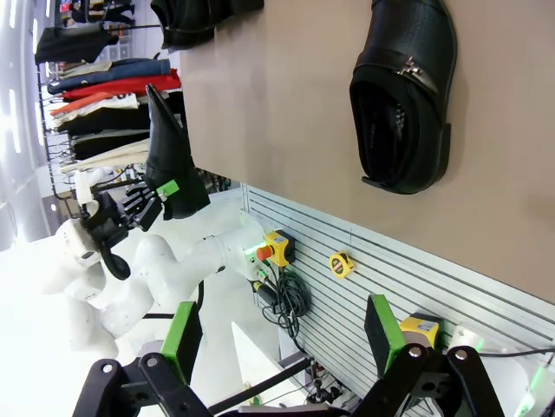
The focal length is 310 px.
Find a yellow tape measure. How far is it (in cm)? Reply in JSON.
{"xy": [342, 265], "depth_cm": 70.5}
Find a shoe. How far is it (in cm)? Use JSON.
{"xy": [400, 89], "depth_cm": 25.2}
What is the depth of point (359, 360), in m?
0.77
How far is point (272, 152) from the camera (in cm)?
61.2
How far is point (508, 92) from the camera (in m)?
0.23
